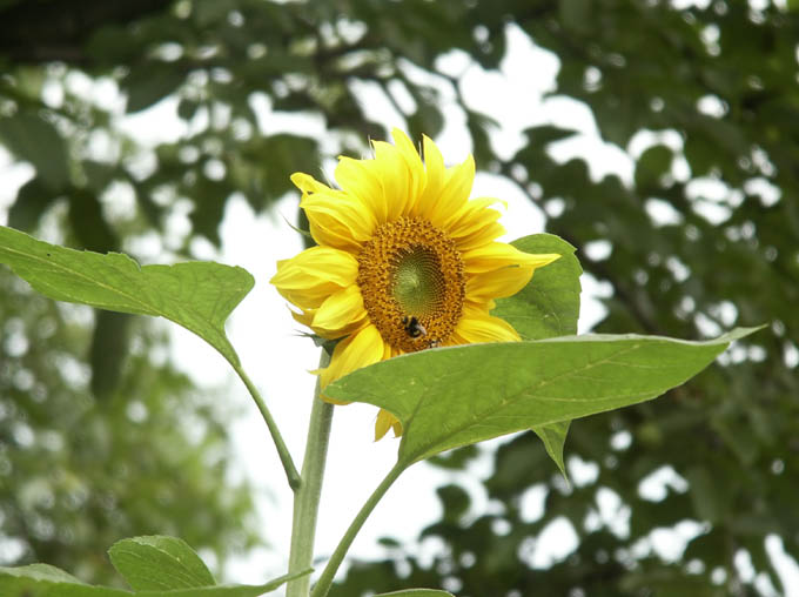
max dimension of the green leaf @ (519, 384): 196 millimeters.
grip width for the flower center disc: 73 millimeters.
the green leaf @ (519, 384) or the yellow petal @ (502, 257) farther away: The yellow petal.
